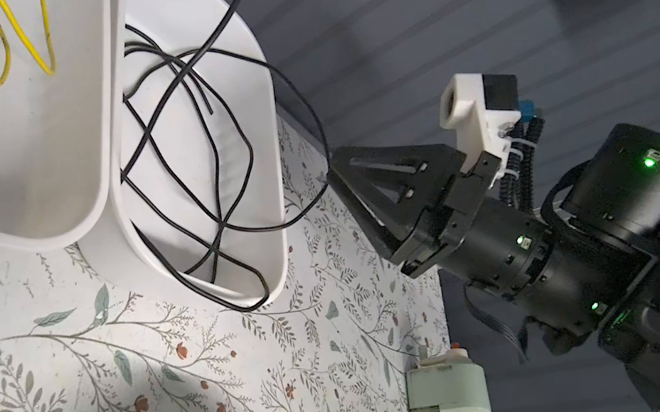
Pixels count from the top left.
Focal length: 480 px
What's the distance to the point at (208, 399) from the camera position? 335 millimeters.
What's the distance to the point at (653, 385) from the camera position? 324 millimeters.
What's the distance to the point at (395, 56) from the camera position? 607 millimeters.
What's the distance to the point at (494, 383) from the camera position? 869 millimeters.
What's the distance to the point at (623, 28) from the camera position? 624 millimeters.
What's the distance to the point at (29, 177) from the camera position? 258 millimeters.
